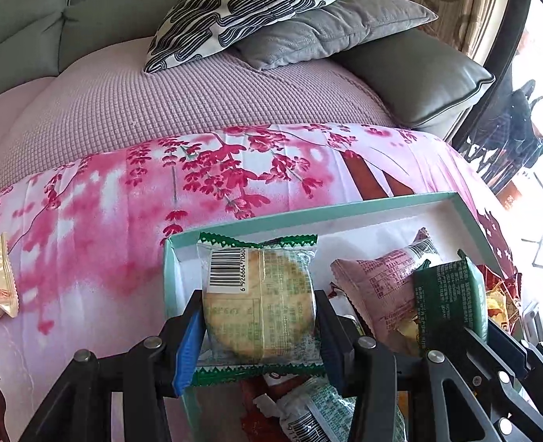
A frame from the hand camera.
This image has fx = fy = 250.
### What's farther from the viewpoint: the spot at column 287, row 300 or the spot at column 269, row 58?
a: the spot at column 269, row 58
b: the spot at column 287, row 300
a

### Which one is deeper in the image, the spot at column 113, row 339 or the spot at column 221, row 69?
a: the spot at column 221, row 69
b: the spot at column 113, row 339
a

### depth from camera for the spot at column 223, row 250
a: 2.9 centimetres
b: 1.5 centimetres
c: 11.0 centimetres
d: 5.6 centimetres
c

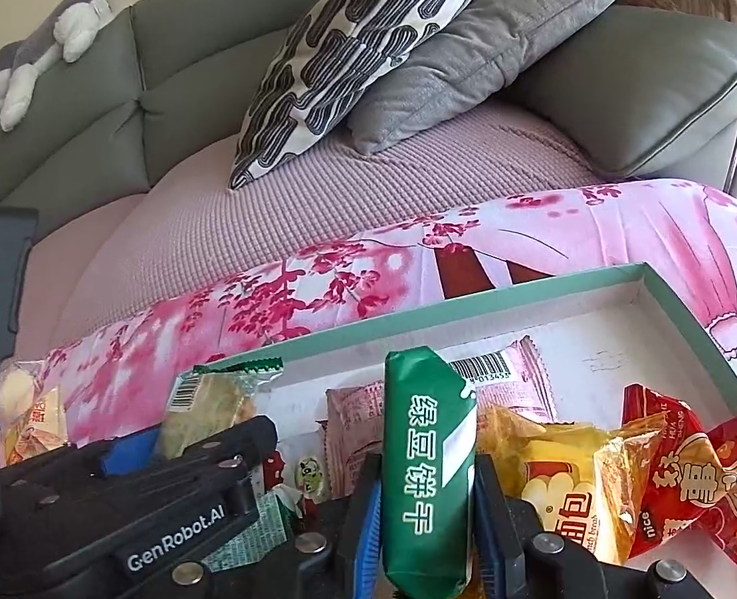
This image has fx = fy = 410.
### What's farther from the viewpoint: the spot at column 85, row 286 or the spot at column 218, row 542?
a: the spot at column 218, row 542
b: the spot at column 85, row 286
b

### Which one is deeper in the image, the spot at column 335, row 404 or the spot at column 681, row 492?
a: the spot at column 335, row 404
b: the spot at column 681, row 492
a

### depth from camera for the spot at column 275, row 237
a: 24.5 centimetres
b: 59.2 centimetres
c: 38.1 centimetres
c

